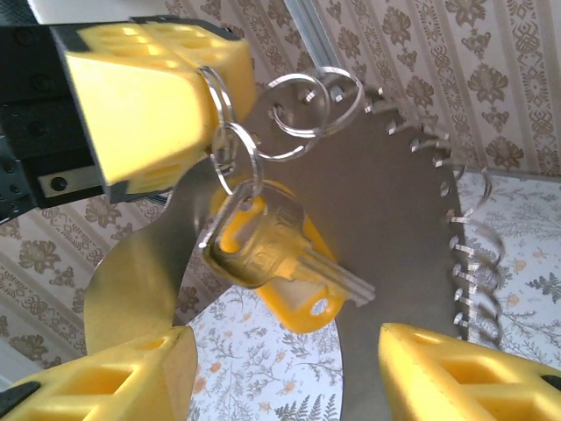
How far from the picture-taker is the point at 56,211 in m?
0.649

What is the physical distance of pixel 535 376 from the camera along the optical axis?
0.062m

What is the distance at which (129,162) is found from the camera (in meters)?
0.088

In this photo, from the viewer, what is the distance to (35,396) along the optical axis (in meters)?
0.060

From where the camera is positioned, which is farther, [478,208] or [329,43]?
[329,43]

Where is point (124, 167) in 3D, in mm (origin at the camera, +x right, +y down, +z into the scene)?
(-41, -11, 89)

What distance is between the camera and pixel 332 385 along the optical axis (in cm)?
45.6

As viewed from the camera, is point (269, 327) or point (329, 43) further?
point (329, 43)

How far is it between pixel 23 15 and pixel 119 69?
0.478 ft

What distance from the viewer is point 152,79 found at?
7.9cm

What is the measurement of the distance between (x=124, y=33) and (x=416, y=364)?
12.3 cm

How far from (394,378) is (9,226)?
0.755 metres

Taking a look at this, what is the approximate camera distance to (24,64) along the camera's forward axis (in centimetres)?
11.9

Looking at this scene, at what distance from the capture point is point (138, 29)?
0.108 metres

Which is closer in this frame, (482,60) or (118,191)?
(118,191)

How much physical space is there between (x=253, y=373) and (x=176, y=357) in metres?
0.514

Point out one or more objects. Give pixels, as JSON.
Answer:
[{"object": "key", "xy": [289, 263]}]

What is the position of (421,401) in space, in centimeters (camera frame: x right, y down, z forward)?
(2.8, 3.8, 6.8)
